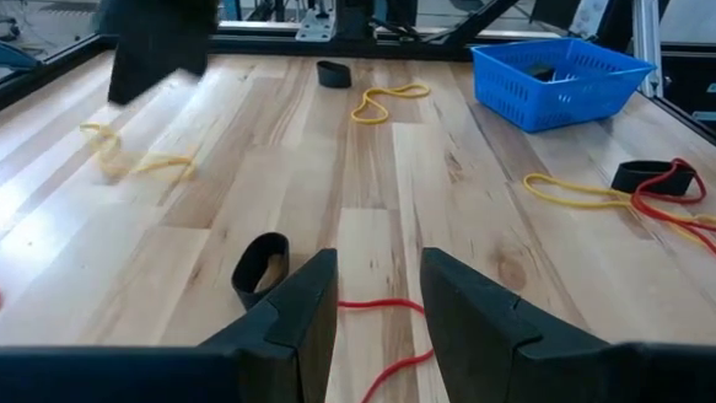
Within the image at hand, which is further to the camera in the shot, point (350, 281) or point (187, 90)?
point (187, 90)

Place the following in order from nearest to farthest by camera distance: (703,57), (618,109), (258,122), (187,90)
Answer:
1. (258,122)
2. (618,109)
3. (187,90)
4. (703,57)

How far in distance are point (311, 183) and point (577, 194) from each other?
0.213 metres

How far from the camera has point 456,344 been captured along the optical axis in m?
0.082

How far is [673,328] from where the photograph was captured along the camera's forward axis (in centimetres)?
22.1

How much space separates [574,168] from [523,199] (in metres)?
0.075

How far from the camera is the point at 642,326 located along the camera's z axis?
22.2 cm

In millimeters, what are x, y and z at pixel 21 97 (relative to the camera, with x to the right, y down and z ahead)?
(-371, -115, 424)

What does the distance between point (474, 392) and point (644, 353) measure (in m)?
0.042

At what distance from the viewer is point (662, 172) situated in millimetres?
314

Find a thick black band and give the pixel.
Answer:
(260, 267)

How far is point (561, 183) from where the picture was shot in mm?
329

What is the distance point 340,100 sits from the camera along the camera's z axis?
1.476ft

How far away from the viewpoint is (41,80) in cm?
45.0

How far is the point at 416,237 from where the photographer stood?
27.2cm

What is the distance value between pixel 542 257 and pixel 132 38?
26.7 centimetres

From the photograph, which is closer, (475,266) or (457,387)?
(457,387)

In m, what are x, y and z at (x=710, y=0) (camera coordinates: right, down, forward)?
(1.909, -1.089, 2.184)
